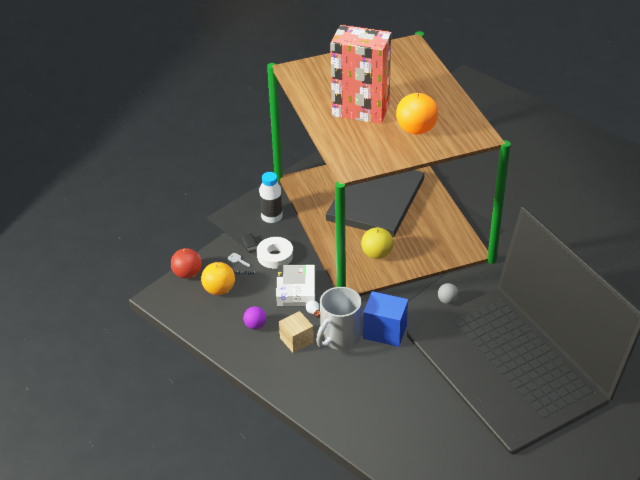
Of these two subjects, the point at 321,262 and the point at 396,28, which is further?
the point at 396,28

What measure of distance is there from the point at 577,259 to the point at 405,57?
57.0 centimetres

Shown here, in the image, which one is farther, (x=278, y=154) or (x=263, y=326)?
(x=278, y=154)

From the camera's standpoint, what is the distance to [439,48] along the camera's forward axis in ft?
12.91

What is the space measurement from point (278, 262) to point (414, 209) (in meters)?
0.32

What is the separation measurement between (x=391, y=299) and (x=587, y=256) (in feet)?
1.47

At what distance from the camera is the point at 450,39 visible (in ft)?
13.05

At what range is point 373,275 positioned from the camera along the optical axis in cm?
214.1

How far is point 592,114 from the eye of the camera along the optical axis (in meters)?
3.63

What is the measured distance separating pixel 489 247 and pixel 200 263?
1.869 ft

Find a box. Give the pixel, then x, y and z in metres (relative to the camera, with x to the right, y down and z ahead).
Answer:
(379, 202), at (0.124, -0.078, 2.270)

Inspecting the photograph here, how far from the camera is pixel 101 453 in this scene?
2.66 meters

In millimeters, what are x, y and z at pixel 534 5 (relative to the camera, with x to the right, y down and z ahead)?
(813, -889, 4137)

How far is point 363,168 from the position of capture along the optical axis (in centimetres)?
193.4

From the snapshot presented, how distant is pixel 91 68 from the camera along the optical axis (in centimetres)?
389.1

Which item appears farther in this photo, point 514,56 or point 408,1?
point 408,1

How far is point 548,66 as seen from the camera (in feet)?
12.59

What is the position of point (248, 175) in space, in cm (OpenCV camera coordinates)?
(-22.5, -20.3, 343.2)
